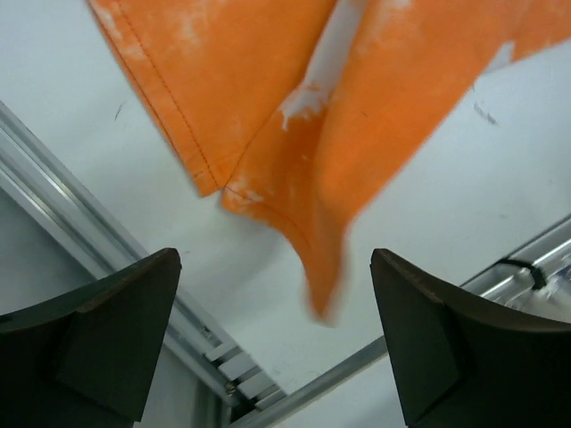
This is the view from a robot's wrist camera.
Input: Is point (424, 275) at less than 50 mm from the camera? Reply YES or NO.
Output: NO
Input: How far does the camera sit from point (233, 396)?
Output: The camera is 336 mm from point (233, 396).
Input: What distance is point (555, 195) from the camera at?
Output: That's 276 mm.
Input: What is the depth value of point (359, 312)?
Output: 292 mm, roughly.
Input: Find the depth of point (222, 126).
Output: I'd estimate 223 mm.
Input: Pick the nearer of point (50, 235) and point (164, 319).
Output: Looks like point (164, 319).
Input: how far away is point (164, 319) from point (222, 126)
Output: ~136 mm
